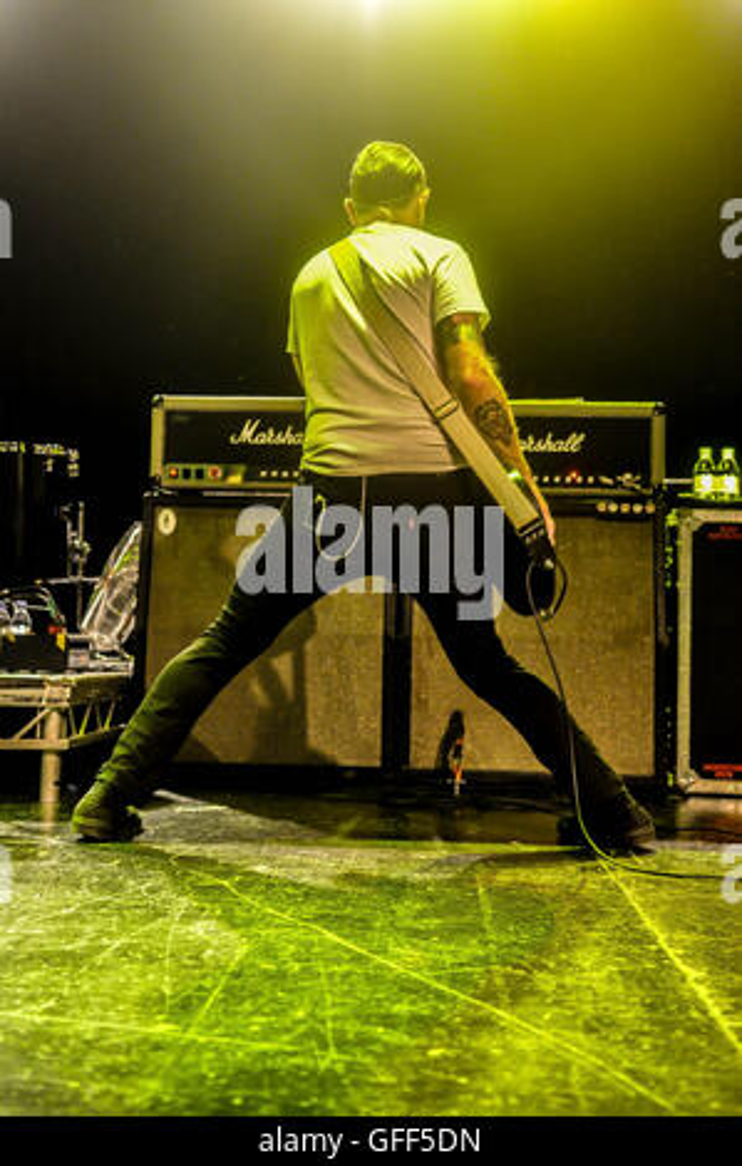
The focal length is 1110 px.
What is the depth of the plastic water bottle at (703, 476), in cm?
593.2
